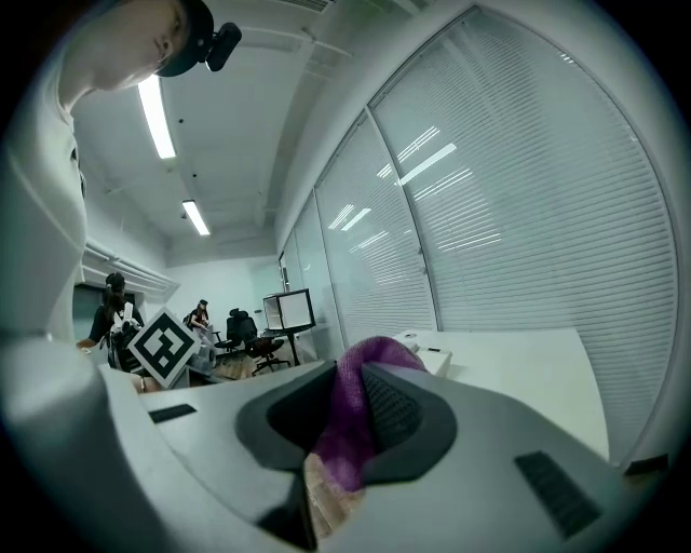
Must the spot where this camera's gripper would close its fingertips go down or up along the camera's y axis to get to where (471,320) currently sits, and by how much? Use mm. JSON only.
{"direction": "down", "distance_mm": 131}

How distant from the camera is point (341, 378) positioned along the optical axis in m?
0.095

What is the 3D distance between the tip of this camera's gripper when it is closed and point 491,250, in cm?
73.7

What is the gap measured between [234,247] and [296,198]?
2.797 m

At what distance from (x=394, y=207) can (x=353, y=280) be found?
691 millimetres

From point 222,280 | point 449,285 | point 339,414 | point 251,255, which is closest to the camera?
point 339,414

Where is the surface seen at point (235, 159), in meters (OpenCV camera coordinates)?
(-1.848, -2.009, 2.031)

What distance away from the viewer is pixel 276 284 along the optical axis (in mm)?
4386

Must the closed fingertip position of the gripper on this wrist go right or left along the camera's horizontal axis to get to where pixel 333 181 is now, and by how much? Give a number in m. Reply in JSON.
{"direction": "left", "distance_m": 0.130}

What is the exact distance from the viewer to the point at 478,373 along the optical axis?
0.334m

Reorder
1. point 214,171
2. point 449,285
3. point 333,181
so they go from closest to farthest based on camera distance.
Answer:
point 449,285 < point 333,181 < point 214,171

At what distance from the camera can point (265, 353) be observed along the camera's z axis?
2316mm

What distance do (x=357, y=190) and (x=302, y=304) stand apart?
54.23 inches

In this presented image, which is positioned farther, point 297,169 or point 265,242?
point 265,242

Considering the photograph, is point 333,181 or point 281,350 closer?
point 333,181

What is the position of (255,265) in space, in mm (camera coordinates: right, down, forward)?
(-2542, -403, 4170)

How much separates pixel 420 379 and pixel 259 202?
4179mm

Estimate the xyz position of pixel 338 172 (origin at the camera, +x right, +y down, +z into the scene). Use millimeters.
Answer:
(-79, -1023, 1383)

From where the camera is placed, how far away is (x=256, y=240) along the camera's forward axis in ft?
14.010

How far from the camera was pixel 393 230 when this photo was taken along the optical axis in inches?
37.27

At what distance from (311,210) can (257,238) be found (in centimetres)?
312.4

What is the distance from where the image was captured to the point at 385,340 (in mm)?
114

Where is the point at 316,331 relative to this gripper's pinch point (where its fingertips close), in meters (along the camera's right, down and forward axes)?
(-0.451, 0.736, 2.303)

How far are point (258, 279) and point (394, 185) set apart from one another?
4292mm

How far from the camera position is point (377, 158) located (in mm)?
954

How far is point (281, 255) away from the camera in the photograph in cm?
414.1

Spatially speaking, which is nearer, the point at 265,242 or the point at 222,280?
the point at 222,280
